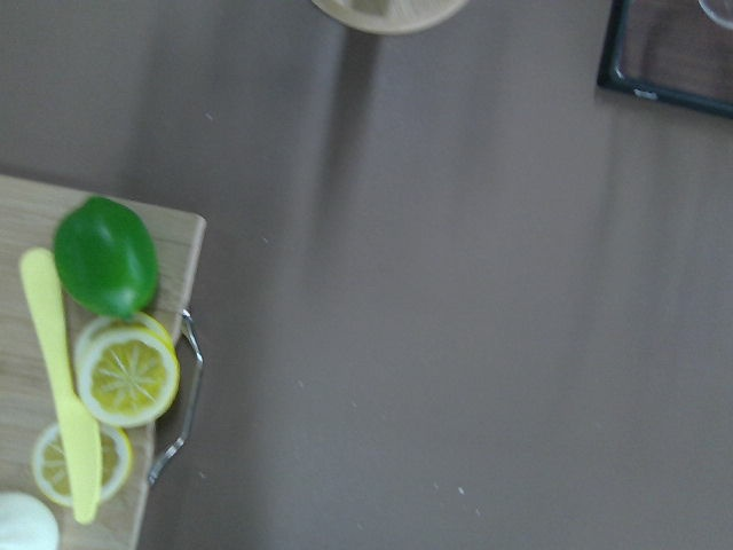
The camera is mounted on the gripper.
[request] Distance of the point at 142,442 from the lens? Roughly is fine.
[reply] ~0.34 m
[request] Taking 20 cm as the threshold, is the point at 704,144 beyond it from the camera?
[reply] yes
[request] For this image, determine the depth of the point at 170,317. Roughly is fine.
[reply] ~0.34 m
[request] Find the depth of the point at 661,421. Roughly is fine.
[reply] ~0.38 m
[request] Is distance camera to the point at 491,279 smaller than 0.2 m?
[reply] no
